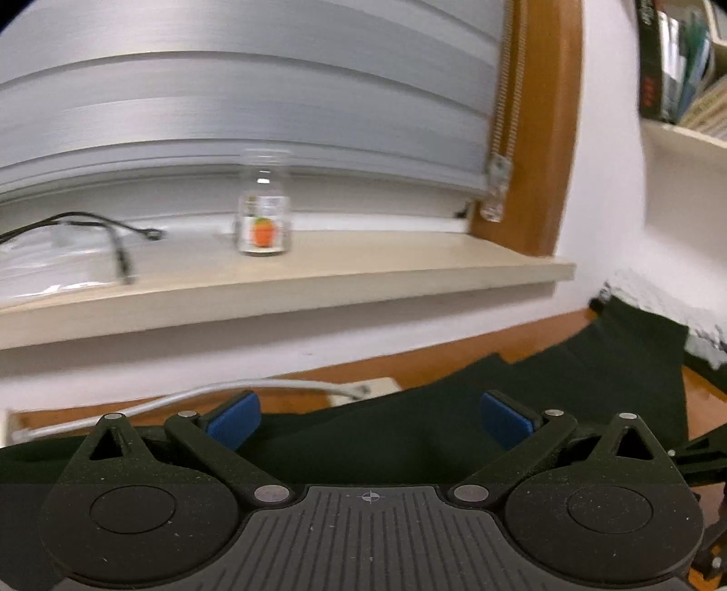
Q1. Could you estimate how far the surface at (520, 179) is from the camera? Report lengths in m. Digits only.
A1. 0.39

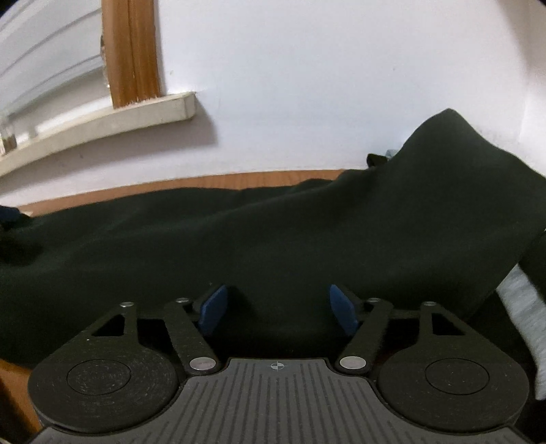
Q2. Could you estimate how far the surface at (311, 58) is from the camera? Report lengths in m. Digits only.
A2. 0.27

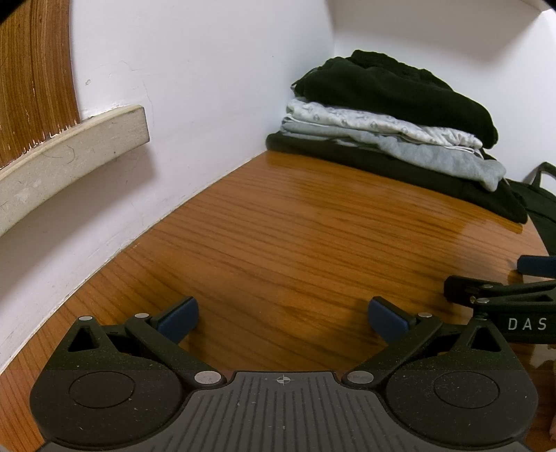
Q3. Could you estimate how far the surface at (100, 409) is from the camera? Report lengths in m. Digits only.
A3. 0.04

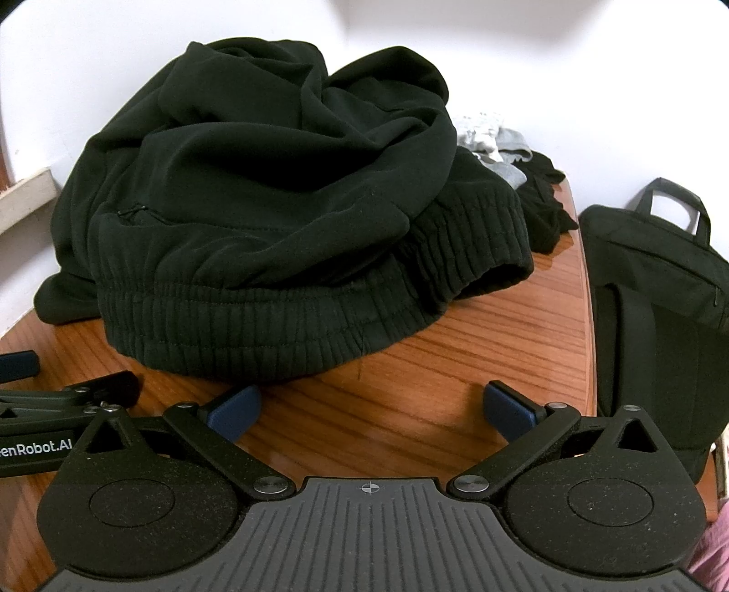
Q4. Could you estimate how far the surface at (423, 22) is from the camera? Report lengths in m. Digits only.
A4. 0.40

